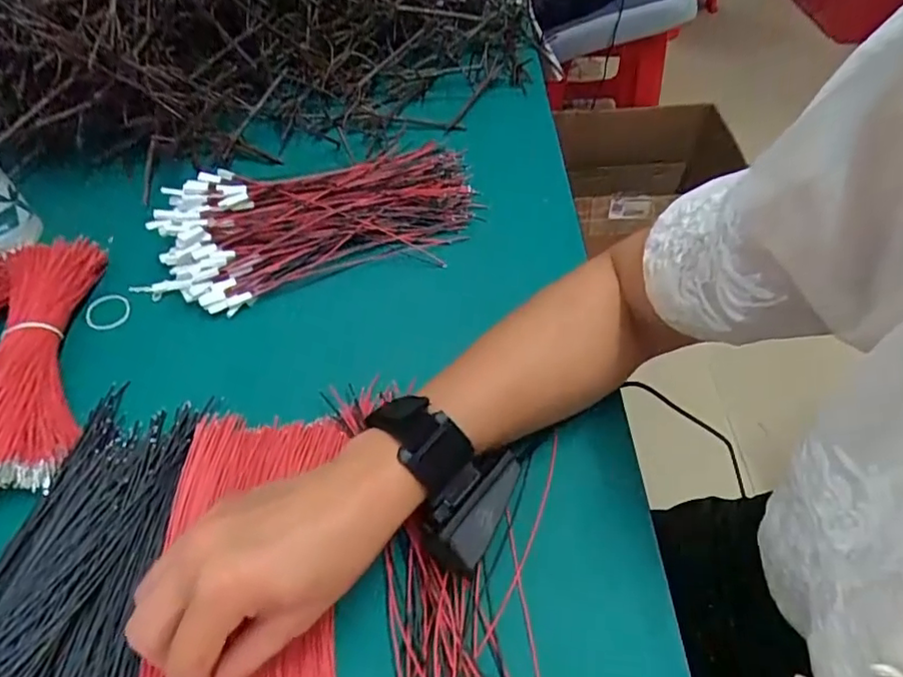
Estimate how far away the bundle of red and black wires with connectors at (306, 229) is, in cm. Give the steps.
Edges: (144, 227), (474, 189)
Actual span: about 28.2 cm
Span in the image = sqrt((474 - 144)^2 + (227 - 189)^2) = 332 px
Focal length: about 590 px
Distance = focal length * actual span / span in the image = 590 * 28.2 / 332 = 50.1 cm
